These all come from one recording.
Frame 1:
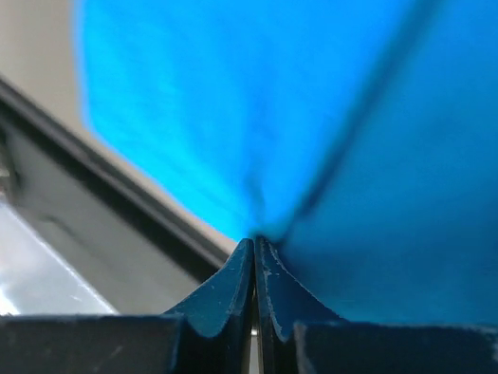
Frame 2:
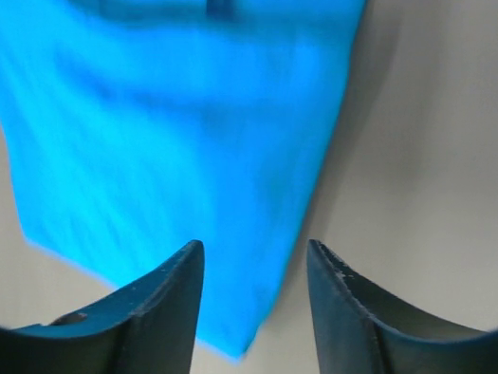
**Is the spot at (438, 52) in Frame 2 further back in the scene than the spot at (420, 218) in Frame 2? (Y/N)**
N

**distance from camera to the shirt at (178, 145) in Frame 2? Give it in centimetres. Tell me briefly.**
The shirt at (178, 145) in Frame 2 is at a depth of 19.3 cm.

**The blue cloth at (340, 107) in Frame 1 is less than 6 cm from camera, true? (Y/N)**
N

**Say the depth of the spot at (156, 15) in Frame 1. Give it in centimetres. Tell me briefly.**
The range from the camera to the spot at (156, 15) in Frame 1 is 12.2 cm.

